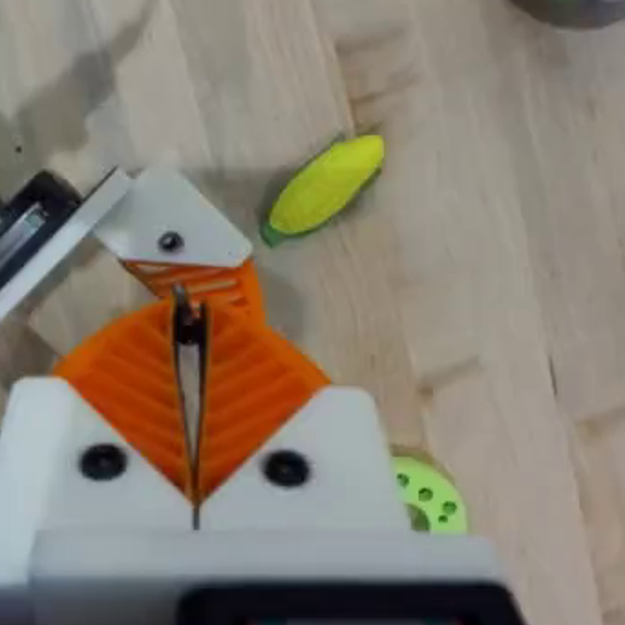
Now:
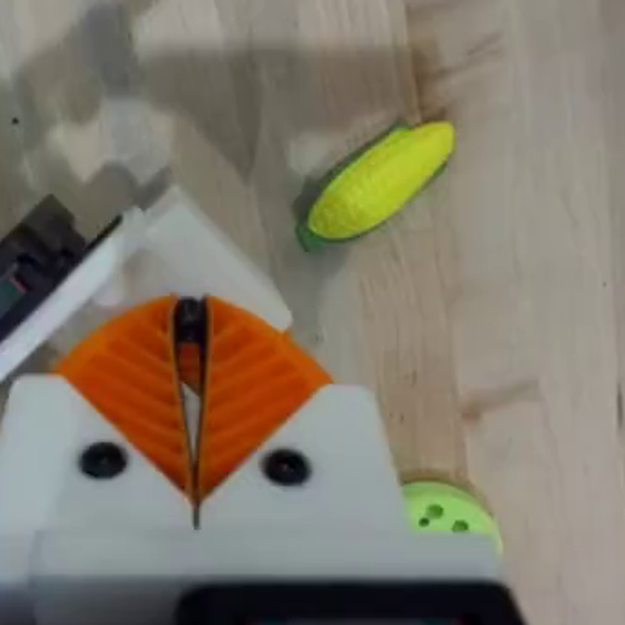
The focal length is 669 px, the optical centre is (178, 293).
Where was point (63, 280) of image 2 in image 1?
[70, 216]
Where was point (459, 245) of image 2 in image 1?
[399, 240]
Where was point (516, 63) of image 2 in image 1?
[429, 87]
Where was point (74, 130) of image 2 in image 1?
[68, 156]
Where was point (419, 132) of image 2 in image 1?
[354, 145]
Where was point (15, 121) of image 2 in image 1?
[18, 149]
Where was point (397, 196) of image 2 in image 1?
[341, 194]
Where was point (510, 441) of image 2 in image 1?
[462, 414]
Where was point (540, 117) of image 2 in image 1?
[453, 130]
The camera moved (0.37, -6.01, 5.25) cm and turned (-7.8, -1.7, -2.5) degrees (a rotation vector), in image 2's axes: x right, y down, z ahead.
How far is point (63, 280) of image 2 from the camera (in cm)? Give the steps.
Same point in image 1: (70, 216)
Lens distortion: small
With the camera's turn undone = (70, 216) rotated by (7.8, 1.7, 2.5) degrees = (93, 118)
Parallax in y = 118 - 280 = -162 px
Pixels from centre = 118 - 293 = -175 px
Depth = (focal length * move down - pixels from centre * move ahead) / parallax = (669 * (-6.01) - (-175) * 5.25) / (-162) = (-4020.69 - (-918.75)) / (-162) = -3101.94 / (-162) = 19.1 cm
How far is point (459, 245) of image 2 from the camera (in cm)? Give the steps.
Same point in image 1: (399, 240)
Lens distortion: small
With the camera's turn undone = (399, 240) rotated by (7.8, 1.7, 2.5) degrees = (430, 156)
Parallax in y = 156 - 245 = -89 px
Pixels from centre = 156 - 293 = -137 px
Depth = (focal length * move down - pixels from centre * move ahead) / parallax = (669 * (-6.01) - (-137) * 5.25) / (-89) = (-4020.69 - (-719.25)) / (-89) = -3301.44 / (-89) = 37.1 cm
